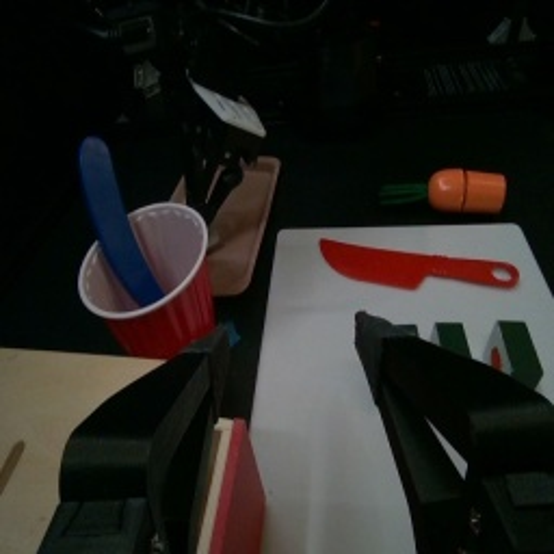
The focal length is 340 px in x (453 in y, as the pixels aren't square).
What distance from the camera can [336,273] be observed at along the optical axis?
1.147ft

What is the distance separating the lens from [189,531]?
102 mm

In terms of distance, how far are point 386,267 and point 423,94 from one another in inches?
12.69

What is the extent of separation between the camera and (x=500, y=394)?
3.04 inches

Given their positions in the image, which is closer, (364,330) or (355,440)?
(364,330)

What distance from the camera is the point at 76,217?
0.495 m

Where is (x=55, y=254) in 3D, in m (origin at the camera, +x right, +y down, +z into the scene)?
(-0.302, -0.029, 0.449)

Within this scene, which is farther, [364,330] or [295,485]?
[295,485]

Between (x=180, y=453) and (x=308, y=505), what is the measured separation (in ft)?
0.494

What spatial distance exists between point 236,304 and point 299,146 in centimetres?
24.9

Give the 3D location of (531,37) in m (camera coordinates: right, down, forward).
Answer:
(0.448, -0.325, 0.586)

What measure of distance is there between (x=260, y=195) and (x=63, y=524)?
0.399 meters

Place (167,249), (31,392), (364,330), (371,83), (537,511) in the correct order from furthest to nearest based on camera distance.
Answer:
(371,83) → (167,249) → (31,392) → (364,330) → (537,511)

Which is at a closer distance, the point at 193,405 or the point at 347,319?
the point at 193,405

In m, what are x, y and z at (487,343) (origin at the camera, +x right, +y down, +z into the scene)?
(0.168, 0.036, 0.264)

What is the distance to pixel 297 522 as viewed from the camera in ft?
0.744

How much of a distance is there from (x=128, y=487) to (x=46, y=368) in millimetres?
169

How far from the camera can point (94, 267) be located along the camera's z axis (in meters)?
0.255

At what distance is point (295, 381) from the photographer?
0.943 ft

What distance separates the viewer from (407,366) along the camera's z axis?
9.9 cm

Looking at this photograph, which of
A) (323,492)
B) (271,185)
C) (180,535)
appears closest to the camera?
(180,535)

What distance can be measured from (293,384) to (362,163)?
277mm

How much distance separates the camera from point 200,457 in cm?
11.2
